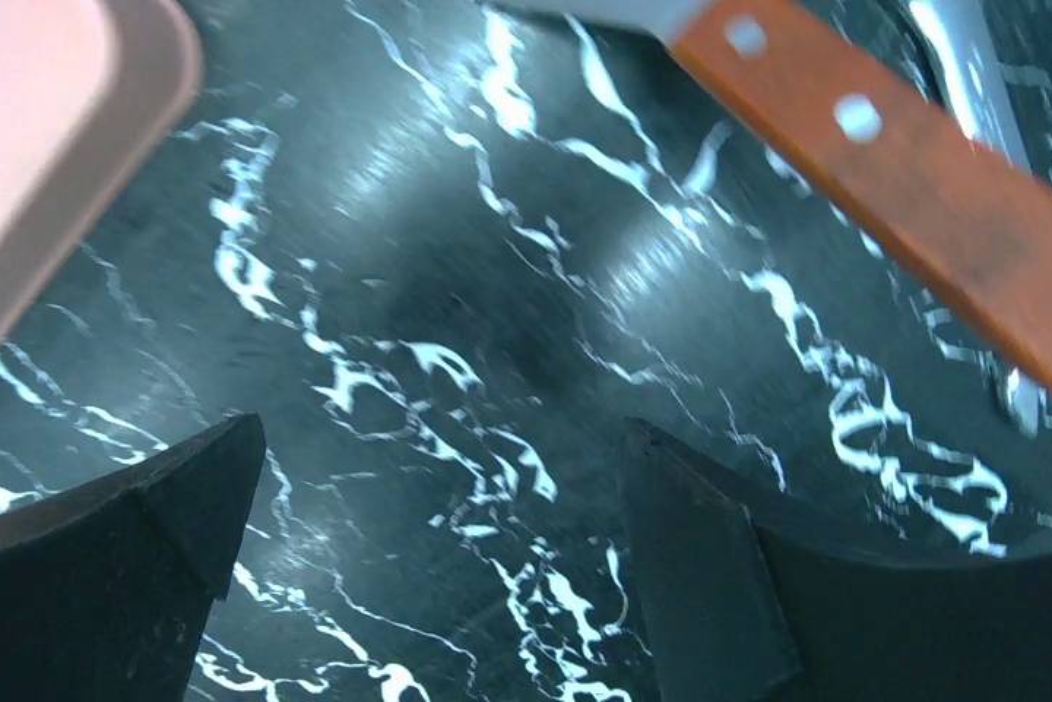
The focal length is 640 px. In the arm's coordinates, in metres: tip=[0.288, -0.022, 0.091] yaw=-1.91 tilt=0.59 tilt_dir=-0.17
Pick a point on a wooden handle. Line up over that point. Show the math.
Wooden handle: at (979, 230)
Going straight down, the gripper lands at: (466, 344)
Gap right in the picture ≈ 0.105 m
Gap up in the picture ≈ 0.048 m
Picture right, in the arm's axes = (cos(yaw), sin(yaw)) = (cos(-1.91), sin(-1.91)) = (-0.333, -0.943)
Picture up, in the arm's axes = (-sin(yaw), cos(yaw)) = (0.943, -0.333)
Move = gap right × picture right + gap up × picture up = 0.105 × (-0.333, -0.943) + 0.048 × (0.943, -0.333) = (0.010, -0.115) m
Target = tip + move = (0.288, -0.022) + (0.010, -0.115) = (0.298, -0.137) m
Distance to move = √(0.010² + (-0.115)²) = 0.115 m
Lined up before moving (within 0.02 m)? 0.115 ≥ 0.02, so no
